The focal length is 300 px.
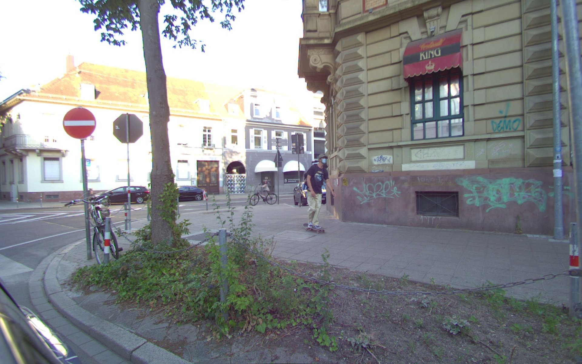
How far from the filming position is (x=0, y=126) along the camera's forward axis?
95.6ft

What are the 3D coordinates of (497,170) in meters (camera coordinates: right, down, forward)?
(4.33, -0.22, 6.19)

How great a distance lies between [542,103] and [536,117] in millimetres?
258

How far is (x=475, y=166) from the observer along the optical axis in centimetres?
642

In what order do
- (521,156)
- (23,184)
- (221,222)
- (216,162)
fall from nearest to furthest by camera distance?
(521,156), (221,222), (23,184), (216,162)

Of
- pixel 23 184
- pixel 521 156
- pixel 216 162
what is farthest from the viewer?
pixel 216 162

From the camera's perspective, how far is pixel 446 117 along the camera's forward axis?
6.90m

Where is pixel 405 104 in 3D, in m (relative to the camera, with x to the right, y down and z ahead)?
(2.88, -1.81, 7.32)

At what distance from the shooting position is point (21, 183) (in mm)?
25391

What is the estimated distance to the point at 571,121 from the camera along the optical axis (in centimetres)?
559

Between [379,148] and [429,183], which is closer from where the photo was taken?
[429,183]

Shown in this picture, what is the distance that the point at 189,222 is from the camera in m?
5.61

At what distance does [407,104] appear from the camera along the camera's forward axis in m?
7.28

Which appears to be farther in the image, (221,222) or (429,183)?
(221,222)

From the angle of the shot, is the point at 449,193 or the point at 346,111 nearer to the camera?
the point at 449,193

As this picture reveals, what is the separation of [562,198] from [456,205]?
1790 mm

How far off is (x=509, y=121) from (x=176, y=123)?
98.1ft

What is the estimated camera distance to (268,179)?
3990cm

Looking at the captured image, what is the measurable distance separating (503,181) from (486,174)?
0.31 metres

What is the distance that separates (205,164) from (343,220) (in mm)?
27016

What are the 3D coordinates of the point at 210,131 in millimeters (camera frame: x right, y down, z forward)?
(-8304, -5259, 33233)

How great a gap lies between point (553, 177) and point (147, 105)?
736 centimetres

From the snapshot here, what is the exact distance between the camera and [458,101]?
6.83 m
